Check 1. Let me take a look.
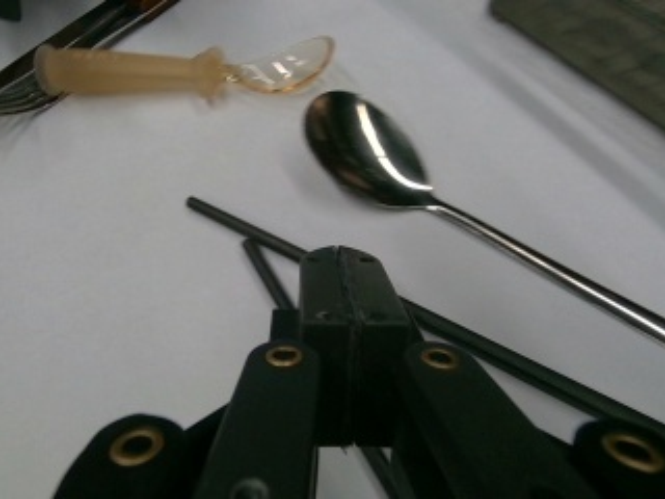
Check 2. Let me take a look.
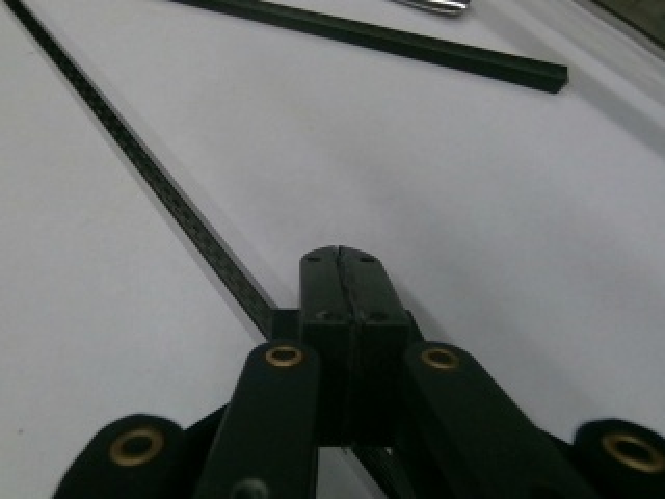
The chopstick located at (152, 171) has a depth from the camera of 12.6 cm.
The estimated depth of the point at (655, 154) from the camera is 13.4 cm.
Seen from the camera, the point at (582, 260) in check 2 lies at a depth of 12.1 cm.
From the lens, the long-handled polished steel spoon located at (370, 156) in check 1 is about 15.0 cm away.
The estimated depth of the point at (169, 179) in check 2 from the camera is 12.5 cm.
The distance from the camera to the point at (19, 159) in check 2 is 12.6 cm.
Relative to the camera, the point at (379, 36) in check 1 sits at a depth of 20.7 cm.
